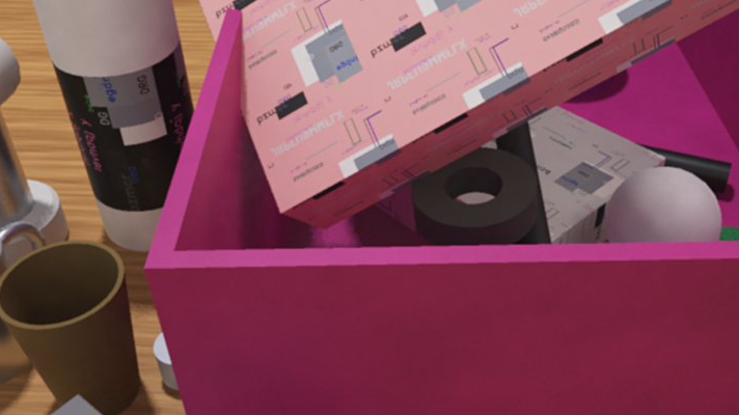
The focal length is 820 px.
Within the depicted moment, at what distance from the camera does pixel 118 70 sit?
539 mm

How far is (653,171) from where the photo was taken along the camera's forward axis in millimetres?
520

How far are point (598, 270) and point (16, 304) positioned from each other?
34.8 cm

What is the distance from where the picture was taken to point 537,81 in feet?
1.32

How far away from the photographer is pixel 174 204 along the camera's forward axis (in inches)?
12.95

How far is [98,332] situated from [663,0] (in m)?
0.34

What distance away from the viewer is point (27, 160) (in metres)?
0.74

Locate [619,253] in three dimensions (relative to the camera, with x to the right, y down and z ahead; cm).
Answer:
(9.1, 1.7, 29.8)

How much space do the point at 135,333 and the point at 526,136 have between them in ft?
0.98

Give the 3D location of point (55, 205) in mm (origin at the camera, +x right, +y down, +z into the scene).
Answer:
(-242, -1, 634)

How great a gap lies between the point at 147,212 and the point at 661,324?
1.344ft

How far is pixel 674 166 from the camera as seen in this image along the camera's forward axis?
662 mm

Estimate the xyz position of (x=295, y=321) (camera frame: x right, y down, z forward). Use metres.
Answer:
(-0.029, 0.044, 0.318)

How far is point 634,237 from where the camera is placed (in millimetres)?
509

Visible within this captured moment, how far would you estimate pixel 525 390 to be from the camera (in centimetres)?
34.3

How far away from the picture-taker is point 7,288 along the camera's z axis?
0.48 meters

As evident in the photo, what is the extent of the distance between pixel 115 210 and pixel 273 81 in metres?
0.23
